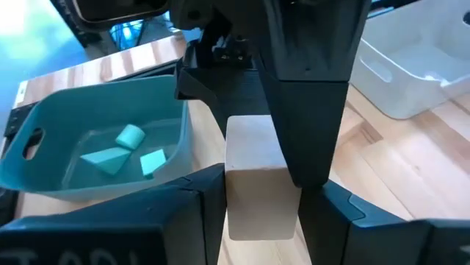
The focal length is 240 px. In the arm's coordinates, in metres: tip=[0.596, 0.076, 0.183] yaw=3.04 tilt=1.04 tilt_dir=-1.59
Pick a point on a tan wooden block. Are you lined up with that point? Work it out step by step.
Tan wooden block: pixel (257, 177)
Where the gripper would land if lowered straight down: (259, 176)
Error right in the image ≈ 0.000 m
Error up in the image ≈ -0.010 m
Image right, in the arm's axes = (cos(yaw), sin(yaw)) = (cos(3.04), sin(3.04)) = (-0.995, 0.101)
Image up, in the arm's axes = (-sin(yaw), cos(yaw)) = (-0.101, -0.995)
Move = error right * image right + error up * image up = 0.000 * (-0.995, 0.101) + (-0.010) * (-0.101, -0.995) = (0.001, 0.010) m
New position = tip + move = (0.596, 0.076) + (0.001, 0.010) = (0.597, 0.086) m
Length of the move = sqrt(0.001^2 + 0.010^2) = 0.010 m
Lined up (within 0.02 m)? 0.010 < 0.02, so yes
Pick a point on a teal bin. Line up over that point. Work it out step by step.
Teal bin: pixel (44, 169)
Where the gripper would land if lowered straight down: (259, 176)
Error right in the image ≈ -0.290 m
Error up in the image ≈ 0.107 m
Image right, in the arm's axes = (cos(yaw), sin(yaw)) = (cos(3.04), sin(3.04)) = (-0.995, 0.101)
Image up, in the arm's axes = (-sin(yaw), cos(yaw)) = (-0.101, -0.995)
Move = error right * image right + error up * image up = -0.290 * (-0.995, 0.101) + 0.107 * (-0.101, -0.995) = (0.278, -0.136) m
New position = tip + move = (0.596, 0.076) + (0.278, -0.136) = (0.874, -0.060) m
Length of the move = sqrt(0.278^2 + (-0.136)^2) = 0.309 m
Already lined up (within 0.02 m)? 0.309 >= 0.02, so no
